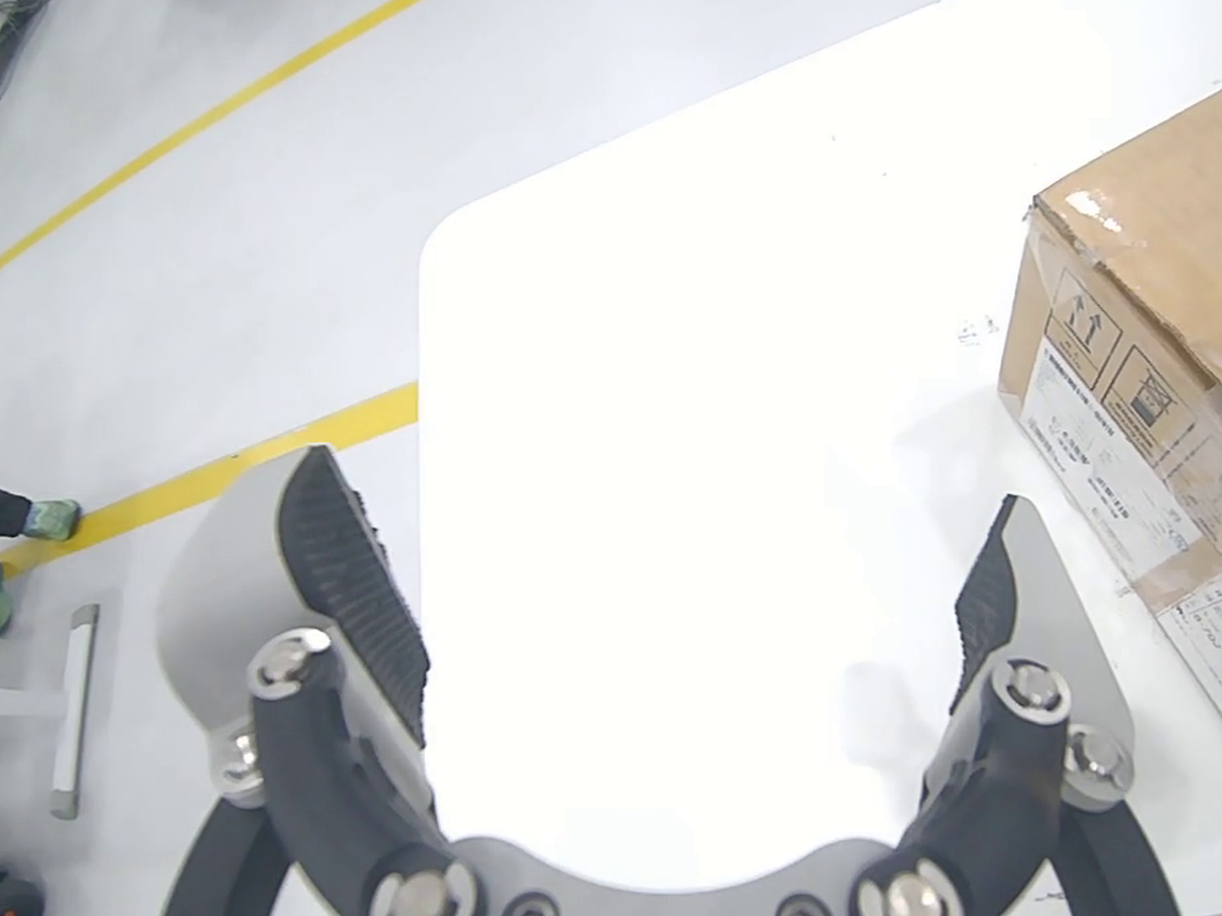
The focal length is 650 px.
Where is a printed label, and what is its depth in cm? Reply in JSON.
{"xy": [1103, 471], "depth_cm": 29.1}
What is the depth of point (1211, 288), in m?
0.20
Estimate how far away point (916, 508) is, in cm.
36.9
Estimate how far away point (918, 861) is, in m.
0.06
